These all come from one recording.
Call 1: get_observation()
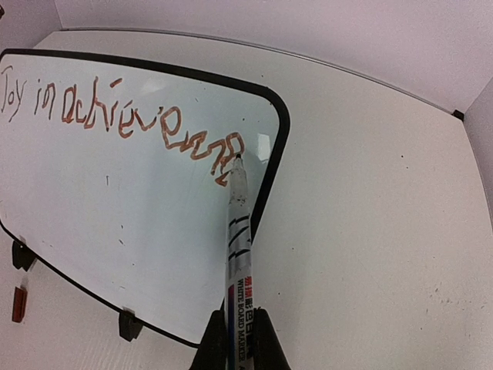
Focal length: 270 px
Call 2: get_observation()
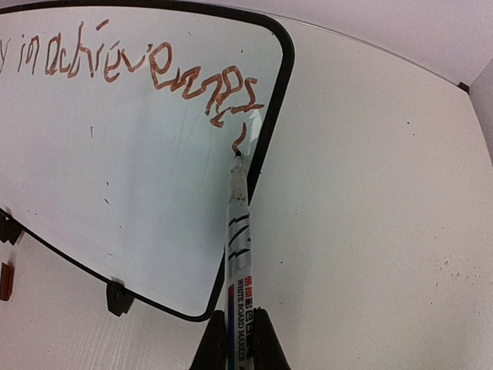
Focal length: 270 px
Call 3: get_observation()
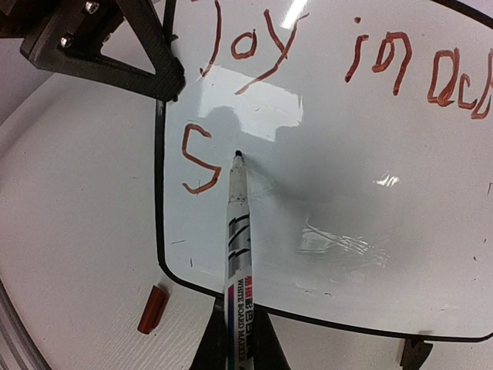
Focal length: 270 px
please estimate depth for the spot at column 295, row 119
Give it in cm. Approximately 12.4 centimetres.
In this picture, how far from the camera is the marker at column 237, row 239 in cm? Approximately 10.2 centimetres.
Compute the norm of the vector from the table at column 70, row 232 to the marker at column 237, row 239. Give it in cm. Approximately 23.0 centimetres.
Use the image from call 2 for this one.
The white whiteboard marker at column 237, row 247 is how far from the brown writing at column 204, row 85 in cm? Approximately 8.1 centimetres.
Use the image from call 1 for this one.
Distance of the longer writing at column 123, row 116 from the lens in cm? Approximately 15.6 centimetres.
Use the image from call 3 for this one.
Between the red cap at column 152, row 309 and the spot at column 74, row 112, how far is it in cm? Approximately 30.6 centimetres.
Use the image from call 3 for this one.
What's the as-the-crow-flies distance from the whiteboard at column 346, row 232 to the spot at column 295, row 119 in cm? Approximately 6.7 centimetres.
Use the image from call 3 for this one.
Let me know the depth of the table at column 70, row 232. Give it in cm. Approximately 24.2 centimetres.
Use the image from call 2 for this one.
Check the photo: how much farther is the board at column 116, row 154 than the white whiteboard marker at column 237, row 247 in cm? Approximately 5.3 centimetres.
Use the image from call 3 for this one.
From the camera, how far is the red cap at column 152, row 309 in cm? Approximately 19.3 centimetres.
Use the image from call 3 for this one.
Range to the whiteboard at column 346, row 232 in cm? Approximately 13.7 centimetres.
